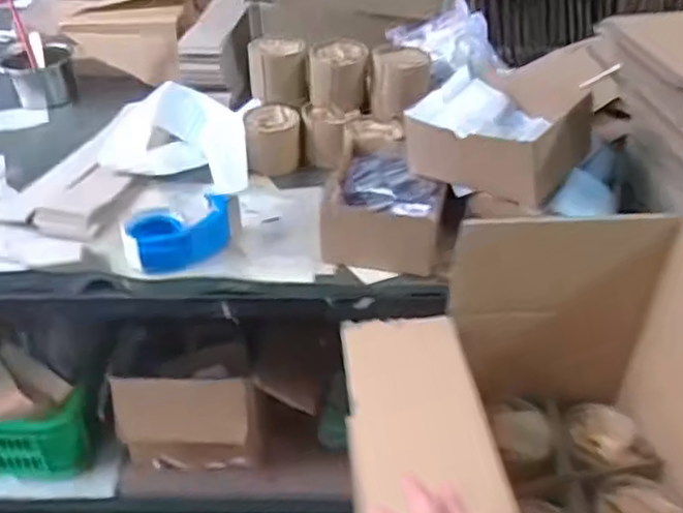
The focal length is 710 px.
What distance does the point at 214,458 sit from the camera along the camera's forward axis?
112.8 centimetres

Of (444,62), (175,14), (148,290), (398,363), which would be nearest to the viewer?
(398,363)

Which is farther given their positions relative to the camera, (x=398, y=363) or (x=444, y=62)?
(x=444, y=62)

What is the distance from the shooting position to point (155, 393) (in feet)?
3.490

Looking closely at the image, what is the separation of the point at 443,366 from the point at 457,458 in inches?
3.74

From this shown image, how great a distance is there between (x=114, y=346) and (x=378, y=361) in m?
0.612

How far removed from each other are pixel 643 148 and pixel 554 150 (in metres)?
0.189

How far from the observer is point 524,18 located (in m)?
1.240

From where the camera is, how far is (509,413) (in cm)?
82.0

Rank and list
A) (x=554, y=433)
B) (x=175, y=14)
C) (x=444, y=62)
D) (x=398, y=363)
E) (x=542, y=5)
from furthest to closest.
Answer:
(x=175, y=14) → (x=542, y=5) → (x=444, y=62) → (x=554, y=433) → (x=398, y=363)

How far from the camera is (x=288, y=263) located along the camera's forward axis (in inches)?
37.12

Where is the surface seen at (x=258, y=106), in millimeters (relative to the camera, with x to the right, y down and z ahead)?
(-134, -243, 1152)

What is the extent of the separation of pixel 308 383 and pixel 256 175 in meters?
0.327

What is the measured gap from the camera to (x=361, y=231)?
93.0 cm

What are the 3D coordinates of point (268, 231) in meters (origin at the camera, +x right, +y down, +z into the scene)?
(-0.102, -0.035, 0.989)

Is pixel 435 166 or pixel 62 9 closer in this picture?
pixel 435 166

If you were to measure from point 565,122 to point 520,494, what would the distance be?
42.7 cm

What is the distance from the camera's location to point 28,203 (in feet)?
3.272

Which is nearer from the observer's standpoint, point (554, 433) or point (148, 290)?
point (554, 433)

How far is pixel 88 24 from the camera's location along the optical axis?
1417 mm

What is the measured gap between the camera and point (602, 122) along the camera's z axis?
102.1 centimetres

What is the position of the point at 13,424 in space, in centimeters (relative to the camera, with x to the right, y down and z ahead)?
(-51.1, 26.2, 110.0)

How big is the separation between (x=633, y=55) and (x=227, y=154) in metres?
0.593
